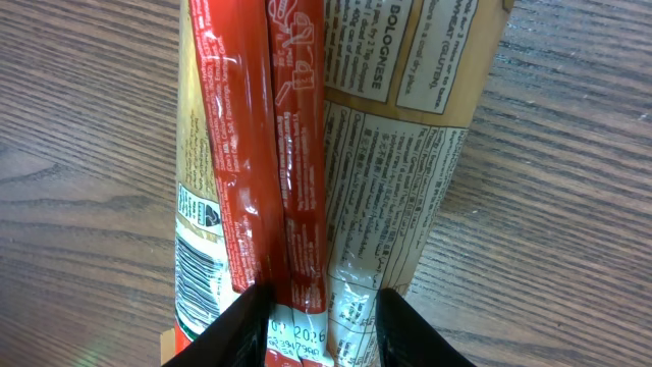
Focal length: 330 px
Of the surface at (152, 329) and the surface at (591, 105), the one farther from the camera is the surface at (152, 329).
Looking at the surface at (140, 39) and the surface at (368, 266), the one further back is the surface at (140, 39).
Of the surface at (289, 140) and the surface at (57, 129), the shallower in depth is the surface at (289, 140).
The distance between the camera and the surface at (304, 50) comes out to 0.066 m.
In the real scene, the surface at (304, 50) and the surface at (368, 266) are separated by 0.057 m, point to point.
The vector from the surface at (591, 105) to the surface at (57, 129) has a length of 0.199 m.
